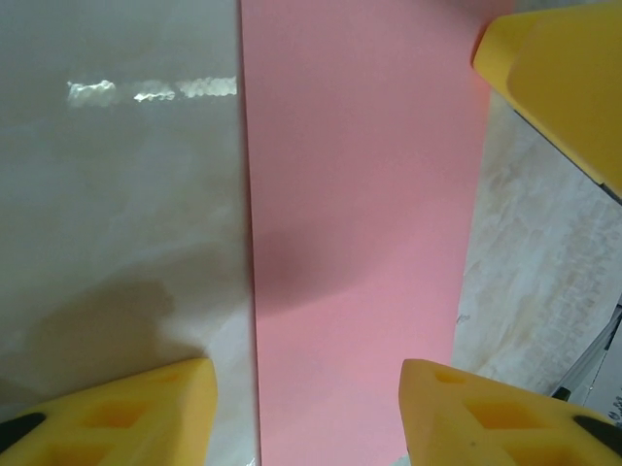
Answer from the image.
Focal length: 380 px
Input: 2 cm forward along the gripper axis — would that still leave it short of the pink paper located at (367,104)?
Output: yep
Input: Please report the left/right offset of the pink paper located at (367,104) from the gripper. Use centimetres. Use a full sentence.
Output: The side-to-side move that centers the gripper on the pink paper located at (367,104) is 1.5 cm right.
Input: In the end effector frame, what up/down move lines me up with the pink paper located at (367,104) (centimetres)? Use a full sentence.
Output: The up/down offset of the pink paper located at (367,104) from the tool axis, in the gripper's frame, is 6.0 cm up.
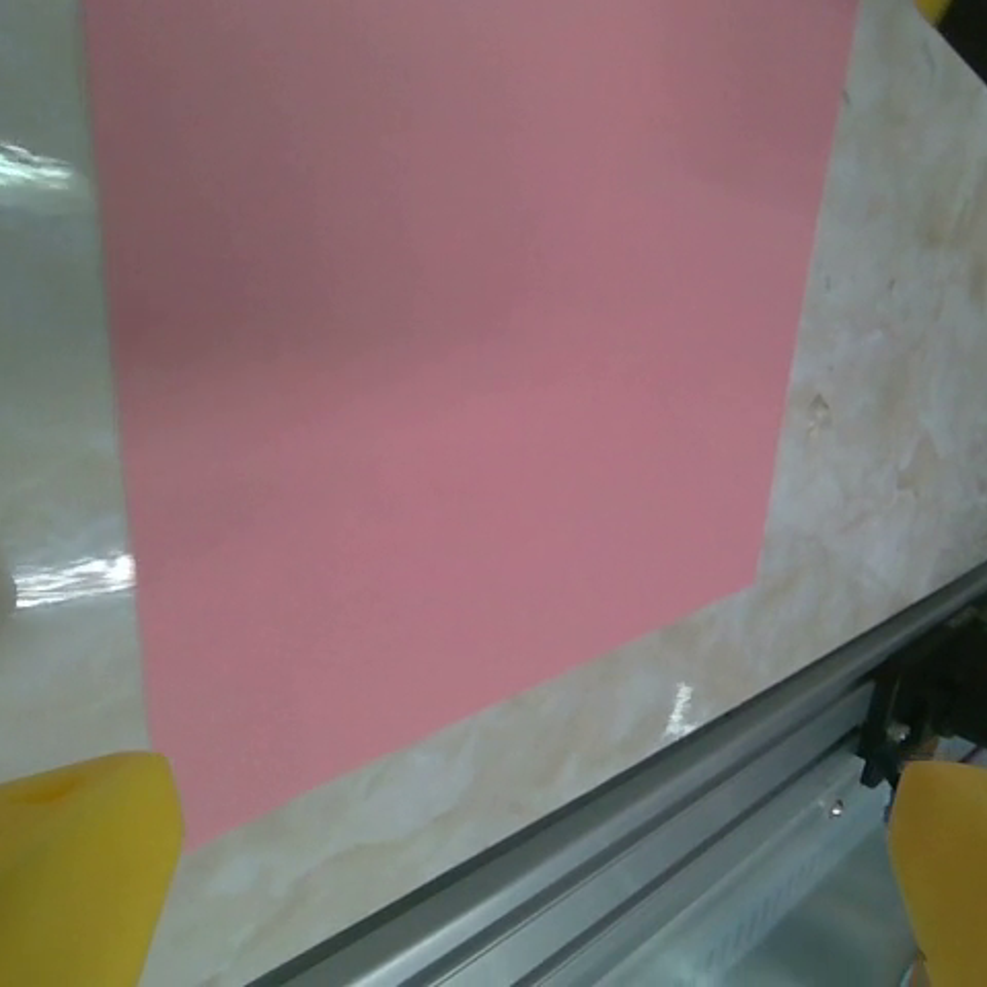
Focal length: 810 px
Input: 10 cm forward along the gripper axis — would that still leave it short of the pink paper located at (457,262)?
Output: nope
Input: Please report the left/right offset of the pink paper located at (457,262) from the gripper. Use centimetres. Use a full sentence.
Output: The side-to-side move that centers the gripper on the pink paper located at (457,262) is 1.5 cm left.
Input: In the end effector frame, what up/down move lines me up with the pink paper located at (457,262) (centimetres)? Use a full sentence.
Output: The up/down offset of the pink paper located at (457,262) from the tool axis, in the gripper's frame, is 4.6 cm up.
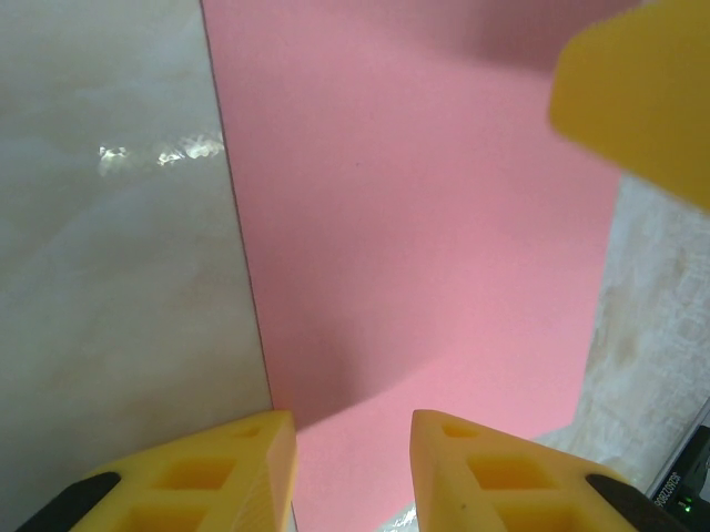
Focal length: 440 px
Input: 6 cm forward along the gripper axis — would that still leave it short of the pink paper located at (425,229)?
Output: nope
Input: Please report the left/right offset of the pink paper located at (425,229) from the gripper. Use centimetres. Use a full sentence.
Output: The side-to-side move that centers the gripper on the pink paper located at (425,229) is 1.8 cm right.
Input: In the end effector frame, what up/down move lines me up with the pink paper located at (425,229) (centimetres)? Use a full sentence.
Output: The up/down offset of the pink paper located at (425,229) from the tool axis, in the gripper's frame, is 3.4 cm up.
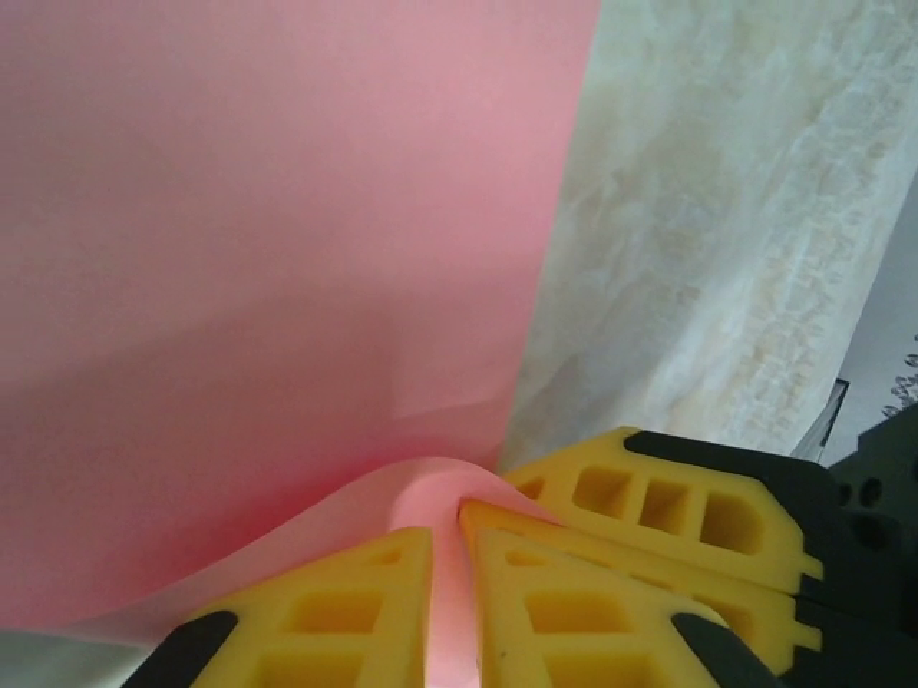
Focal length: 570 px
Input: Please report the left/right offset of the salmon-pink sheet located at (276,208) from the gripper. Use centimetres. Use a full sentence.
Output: The side-to-side move that centers the gripper on the salmon-pink sheet located at (276,208) is 2.3 cm left.
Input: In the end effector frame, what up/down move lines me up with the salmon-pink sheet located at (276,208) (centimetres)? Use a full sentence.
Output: The up/down offset of the salmon-pink sheet located at (276,208) from the tool axis, in the gripper's frame, is 5.7 cm up.
